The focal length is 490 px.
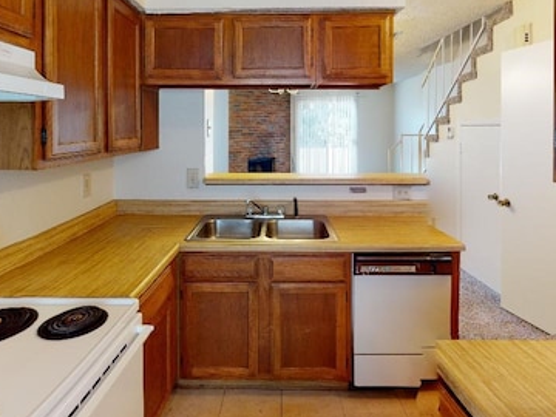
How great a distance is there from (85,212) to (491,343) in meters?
2.21

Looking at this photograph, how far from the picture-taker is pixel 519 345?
1247mm

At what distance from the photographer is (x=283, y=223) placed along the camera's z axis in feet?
10.2

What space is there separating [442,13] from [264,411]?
3.41 metres

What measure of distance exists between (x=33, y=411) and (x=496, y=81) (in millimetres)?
3978

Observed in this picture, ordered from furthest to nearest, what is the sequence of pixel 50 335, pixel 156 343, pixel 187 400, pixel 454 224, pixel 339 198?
pixel 454 224, pixel 339 198, pixel 187 400, pixel 156 343, pixel 50 335

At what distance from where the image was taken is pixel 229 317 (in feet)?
8.39

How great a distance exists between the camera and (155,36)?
2739 mm

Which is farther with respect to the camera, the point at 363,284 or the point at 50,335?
the point at 363,284

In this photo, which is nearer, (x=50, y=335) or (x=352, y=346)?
(x=50, y=335)

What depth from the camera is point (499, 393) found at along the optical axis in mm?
1010

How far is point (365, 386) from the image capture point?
2.59 meters

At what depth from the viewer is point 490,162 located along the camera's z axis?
13.0 ft

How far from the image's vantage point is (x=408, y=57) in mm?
6150

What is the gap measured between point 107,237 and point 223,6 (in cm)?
141

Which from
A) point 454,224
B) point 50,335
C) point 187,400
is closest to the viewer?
point 50,335

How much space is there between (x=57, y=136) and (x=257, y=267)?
1.20 m

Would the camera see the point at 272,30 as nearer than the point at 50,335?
No

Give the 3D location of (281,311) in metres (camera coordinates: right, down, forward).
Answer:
(0.02, 0.52, 2.54)

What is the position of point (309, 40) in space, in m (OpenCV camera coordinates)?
(0.18, -0.94, 2.70)

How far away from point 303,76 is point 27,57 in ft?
5.27

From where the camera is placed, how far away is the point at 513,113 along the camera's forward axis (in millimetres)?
3334

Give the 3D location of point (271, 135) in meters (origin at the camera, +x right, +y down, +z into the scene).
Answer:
(-0.12, -1.30, 8.58)
